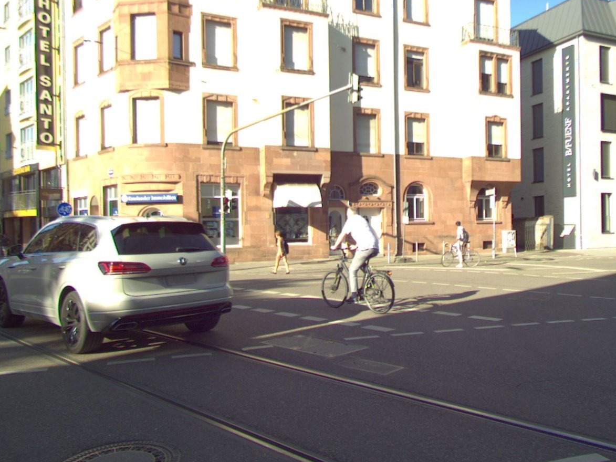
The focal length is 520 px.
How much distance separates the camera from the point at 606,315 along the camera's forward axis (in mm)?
8980

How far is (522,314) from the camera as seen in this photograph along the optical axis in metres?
9.03

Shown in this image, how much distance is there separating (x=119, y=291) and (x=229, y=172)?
1881 cm

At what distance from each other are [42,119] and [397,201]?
1876 centimetres

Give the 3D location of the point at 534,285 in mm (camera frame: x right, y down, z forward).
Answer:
(6405, 1487, 14302)

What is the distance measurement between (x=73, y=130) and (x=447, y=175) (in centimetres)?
1973

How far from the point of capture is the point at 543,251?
102 feet

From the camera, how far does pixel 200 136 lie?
23.7 m

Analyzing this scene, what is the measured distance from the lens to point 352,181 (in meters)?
26.2

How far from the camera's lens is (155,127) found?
2354 cm

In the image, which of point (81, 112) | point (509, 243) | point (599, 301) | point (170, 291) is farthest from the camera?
point (509, 243)

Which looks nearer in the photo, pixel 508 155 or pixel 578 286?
pixel 578 286

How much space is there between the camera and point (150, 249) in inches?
225

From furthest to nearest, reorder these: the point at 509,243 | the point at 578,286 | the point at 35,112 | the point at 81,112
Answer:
the point at 35,112 → the point at 509,243 → the point at 81,112 → the point at 578,286

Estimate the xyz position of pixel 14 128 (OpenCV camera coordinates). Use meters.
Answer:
(-18.13, -6.22, 34.27)

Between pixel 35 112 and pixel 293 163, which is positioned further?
pixel 35 112

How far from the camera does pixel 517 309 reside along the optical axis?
979 centimetres

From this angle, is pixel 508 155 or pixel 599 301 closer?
pixel 599 301

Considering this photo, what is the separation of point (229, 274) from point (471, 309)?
565cm

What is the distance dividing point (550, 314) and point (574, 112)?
91.4 ft

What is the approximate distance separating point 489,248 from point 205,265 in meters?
26.3

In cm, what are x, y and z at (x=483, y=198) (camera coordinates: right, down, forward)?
(1102, -197, 3195)

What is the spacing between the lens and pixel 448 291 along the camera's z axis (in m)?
13.1
